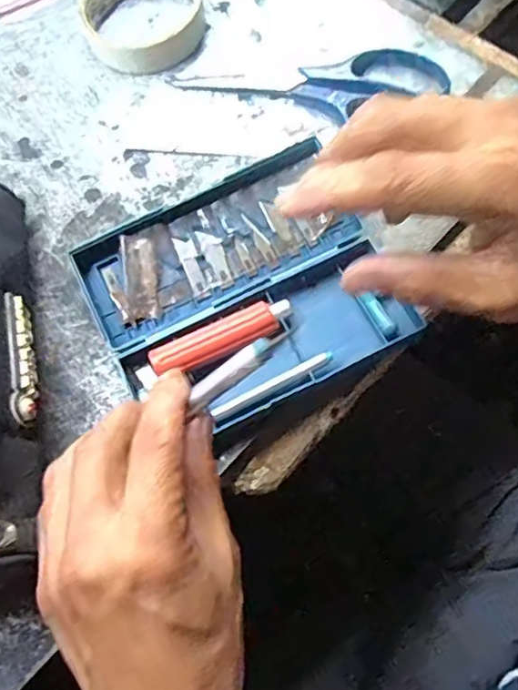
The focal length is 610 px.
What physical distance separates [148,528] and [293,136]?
0.266m

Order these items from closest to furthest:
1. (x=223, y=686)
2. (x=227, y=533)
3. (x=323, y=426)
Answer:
(x=223, y=686), (x=227, y=533), (x=323, y=426)

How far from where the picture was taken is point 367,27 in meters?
0.404

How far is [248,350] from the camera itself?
0.848 feet

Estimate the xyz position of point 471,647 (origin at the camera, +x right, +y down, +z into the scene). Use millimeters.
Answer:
(140, 199, 410)

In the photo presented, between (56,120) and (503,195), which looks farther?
(56,120)

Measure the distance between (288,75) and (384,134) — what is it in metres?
0.197

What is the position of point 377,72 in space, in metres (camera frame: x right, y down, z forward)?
(0.075, -0.173, 0.382)

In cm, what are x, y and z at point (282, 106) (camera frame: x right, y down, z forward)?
(1.5, -15.5, 39.2)

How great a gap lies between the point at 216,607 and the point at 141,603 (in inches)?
1.16

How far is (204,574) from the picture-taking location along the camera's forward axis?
0.754 feet

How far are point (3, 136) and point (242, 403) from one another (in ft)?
0.824

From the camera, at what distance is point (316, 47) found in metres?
0.402

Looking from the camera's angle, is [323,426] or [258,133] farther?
[258,133]

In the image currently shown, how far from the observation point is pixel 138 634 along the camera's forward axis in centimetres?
21.5

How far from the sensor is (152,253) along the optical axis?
1.138 ft

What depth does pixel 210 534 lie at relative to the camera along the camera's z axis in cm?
24.5

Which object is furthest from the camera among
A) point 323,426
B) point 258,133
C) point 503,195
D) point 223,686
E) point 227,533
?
point 258,133

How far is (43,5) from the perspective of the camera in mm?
444

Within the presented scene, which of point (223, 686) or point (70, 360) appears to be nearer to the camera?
point (223, 686)

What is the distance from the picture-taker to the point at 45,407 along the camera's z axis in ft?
1.113

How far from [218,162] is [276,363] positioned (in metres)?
0.143

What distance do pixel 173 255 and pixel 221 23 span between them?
0.194 meters
